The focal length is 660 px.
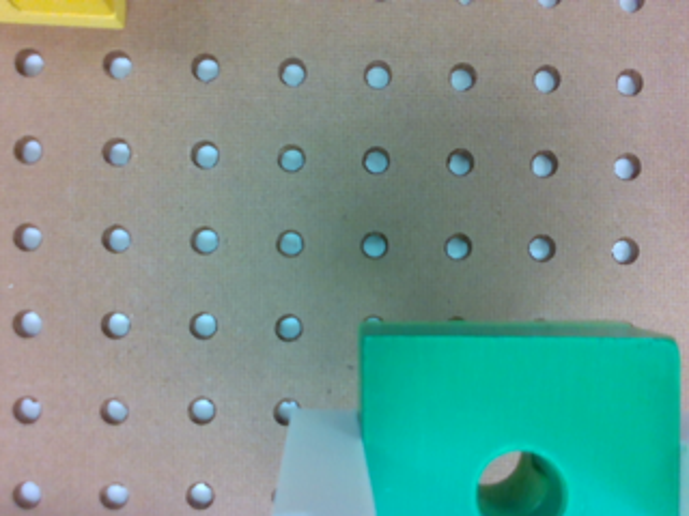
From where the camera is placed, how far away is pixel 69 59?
19.4 cm

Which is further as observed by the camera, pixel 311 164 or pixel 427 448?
pixel 311 164

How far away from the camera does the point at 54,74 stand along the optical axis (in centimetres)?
19.4

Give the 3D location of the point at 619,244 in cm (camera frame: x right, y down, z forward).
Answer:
(8.3, -0.4, 20.3)

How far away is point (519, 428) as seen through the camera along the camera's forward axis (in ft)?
0.390

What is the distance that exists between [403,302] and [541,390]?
83mm

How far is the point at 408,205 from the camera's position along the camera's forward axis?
199 mm

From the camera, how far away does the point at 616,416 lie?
11.9 centimetres

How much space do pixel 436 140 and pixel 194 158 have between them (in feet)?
0.237

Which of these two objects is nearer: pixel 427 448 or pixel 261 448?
pixel 427 448

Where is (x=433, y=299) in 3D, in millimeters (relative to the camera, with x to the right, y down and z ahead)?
(27, 13, 200)

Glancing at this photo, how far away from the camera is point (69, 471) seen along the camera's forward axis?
7.73 inches

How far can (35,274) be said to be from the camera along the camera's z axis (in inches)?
7.66

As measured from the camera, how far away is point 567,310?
202mm

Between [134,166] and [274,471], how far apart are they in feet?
0.328

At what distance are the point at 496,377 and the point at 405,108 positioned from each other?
4.10 inches

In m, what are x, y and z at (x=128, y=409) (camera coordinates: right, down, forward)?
(-0.065, 0.045, 0.197)

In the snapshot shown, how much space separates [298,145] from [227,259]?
40mm

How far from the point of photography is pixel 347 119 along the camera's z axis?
19.8 centimetres

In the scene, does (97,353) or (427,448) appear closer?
(427,448)
